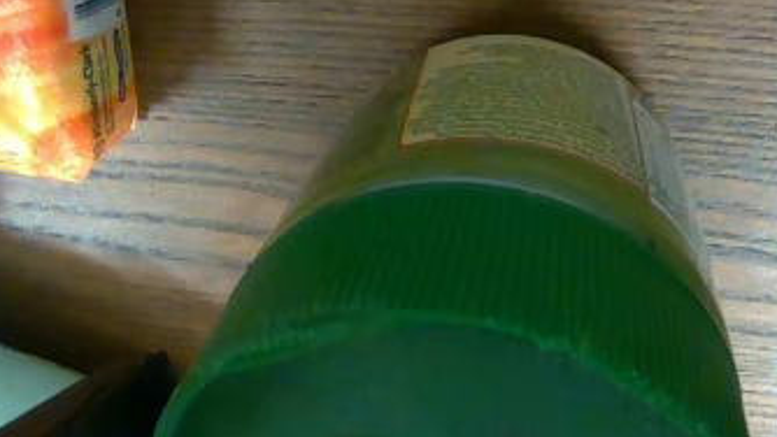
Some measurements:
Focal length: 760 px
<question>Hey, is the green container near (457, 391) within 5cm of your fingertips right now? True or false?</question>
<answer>True.</answer>
